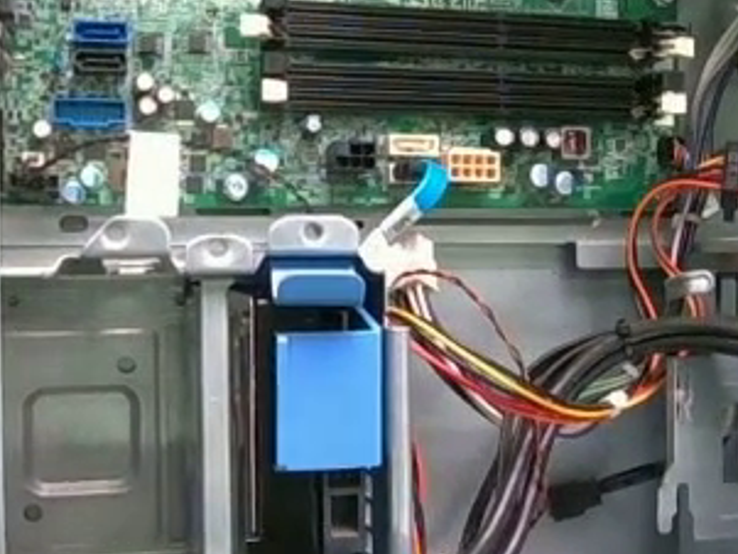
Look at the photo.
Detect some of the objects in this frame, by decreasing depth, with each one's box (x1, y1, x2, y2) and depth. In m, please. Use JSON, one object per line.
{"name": "black memory slot", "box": [284, 61, 645, 120], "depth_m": 0.323}
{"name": "black memory slot", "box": [270, 2, 664, 66], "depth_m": 0.321}
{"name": "blue plastic latch", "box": [275, 309, 385, 473], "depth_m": 0.185}
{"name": "blue plastic latch", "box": [270, 257, 365, 309], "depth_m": 0.179}

